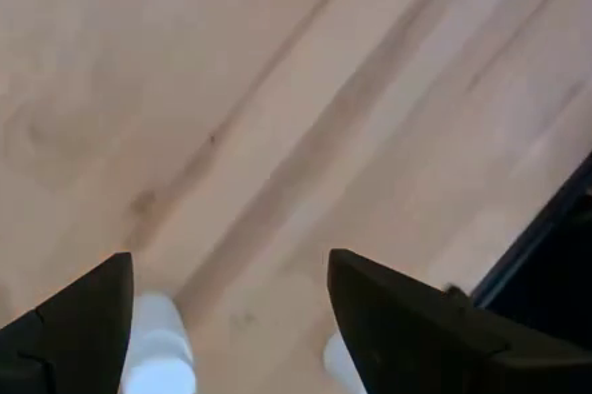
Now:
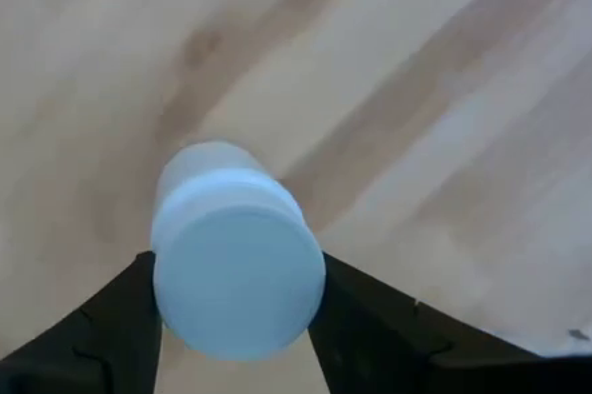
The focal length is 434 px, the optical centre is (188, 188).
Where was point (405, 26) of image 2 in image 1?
[258, 167]
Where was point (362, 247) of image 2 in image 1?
[254, 290]
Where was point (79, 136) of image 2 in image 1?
[83, 260]
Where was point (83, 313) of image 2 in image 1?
on the gripper
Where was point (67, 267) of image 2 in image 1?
hidden
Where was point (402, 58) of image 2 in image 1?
[259, 184]
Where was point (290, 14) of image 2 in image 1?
[191, 174]
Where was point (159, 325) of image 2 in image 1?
on the gripper
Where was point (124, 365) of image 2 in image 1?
on the gripper
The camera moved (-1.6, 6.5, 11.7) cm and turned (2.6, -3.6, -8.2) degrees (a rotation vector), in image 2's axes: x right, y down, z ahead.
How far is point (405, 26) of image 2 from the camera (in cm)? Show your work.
Match in image 1: (258, 167)
Lens distortion: small
With the camera's turn undone = (258, 167) rotated by (-2.6, 3.6, 8.2) degrees = (287, 199)
Shift in y = 199 − 26 = 173 px
Pixels from centre = 199 − 188 = 11 px
Depth = (focal length × move down − pixels from centre × move ahead) ÷ shift = (434 × 6.5 − 11 × 11.7) ÷ 173 = (2821 − 128.7) ÷ 173 = 2692.3 ÷ 173 = 15.6 cm
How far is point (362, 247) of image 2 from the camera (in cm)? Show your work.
Match in image 1: (254, 290)
Lens distortion: small
With the camera's turn undone = (254, 290) rotated by (-2.6, 3.6, 8.2) degrees = (266, 323)
Shift in x = 266 − 362 = -96 px
Pixels from centre = 266 − 188 = 78 px
Depth = (focal length × move right − pixels from centre × move ahead) ÷ shift = (434 × (-1.6) − 78 × 11.7) ÷ (-96) = (-694.4 − 912.6) ÷ (-96) = -1607 ÷ (-96) = 16.7 cm
